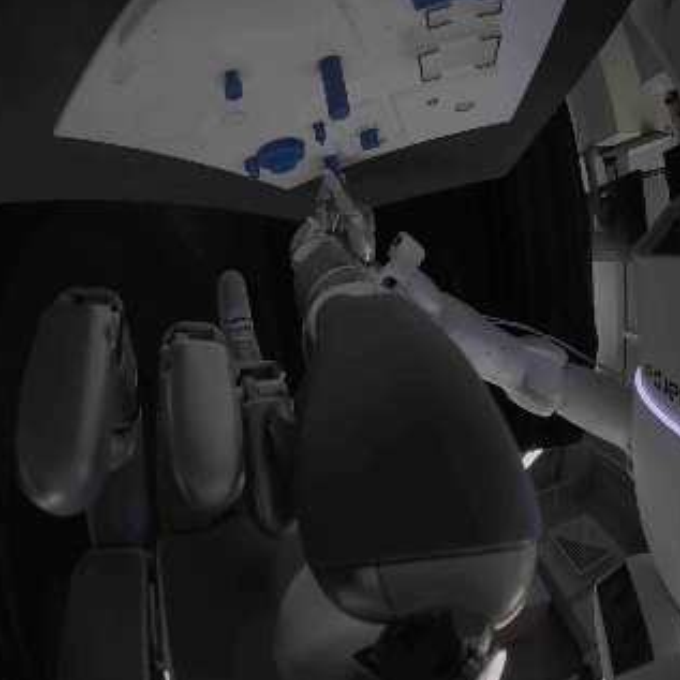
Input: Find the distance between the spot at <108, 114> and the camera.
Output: around 15.3 centimeters
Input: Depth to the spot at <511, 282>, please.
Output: around 127.9 centimeters
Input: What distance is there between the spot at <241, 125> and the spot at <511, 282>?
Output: around 139.7 centimeters
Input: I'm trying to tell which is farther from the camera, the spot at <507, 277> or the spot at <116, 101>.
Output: the spot at <507, 277>
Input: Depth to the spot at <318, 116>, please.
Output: around 27.8 centimeters
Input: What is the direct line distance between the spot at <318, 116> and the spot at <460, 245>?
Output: around 115.4 centimeters
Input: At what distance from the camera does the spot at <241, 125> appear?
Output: around 25.0 centimeters
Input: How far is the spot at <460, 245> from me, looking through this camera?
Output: around 126.2 centimeters
